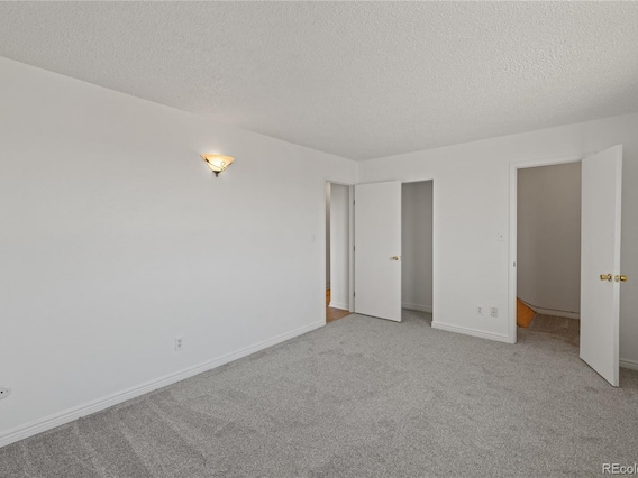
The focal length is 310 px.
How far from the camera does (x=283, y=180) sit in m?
3.71

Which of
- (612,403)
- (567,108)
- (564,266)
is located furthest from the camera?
(564,266)

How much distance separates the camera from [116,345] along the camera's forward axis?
239 cm

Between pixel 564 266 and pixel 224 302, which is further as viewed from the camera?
pixel 564 266

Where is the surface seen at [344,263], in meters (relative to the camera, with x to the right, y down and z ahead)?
(0.42, 0.40, 5.17)

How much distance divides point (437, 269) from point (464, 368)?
148cm

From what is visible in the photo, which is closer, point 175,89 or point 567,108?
point 175,89

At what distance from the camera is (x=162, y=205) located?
263cm

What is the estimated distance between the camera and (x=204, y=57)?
1.91 meters

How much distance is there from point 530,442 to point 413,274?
11.3ft

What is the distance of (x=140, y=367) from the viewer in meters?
2.52

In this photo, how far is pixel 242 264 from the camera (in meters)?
3.26

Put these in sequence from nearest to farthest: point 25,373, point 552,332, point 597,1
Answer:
point 597,1 < point 25,373 < point 552,332

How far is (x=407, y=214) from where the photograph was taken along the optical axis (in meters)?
5.34

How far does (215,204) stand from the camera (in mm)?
3016

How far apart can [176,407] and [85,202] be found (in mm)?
1659

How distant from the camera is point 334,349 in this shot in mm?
3440

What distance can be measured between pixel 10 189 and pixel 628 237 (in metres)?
5.01

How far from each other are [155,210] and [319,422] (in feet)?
6.87

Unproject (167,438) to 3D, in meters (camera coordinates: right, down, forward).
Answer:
(-0.98, 1.28, 1.98)

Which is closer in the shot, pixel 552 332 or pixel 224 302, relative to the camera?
pixel 224 302

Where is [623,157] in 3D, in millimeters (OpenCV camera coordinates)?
(2897, -775, 2975)

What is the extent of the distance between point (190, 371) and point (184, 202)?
155 centimetres
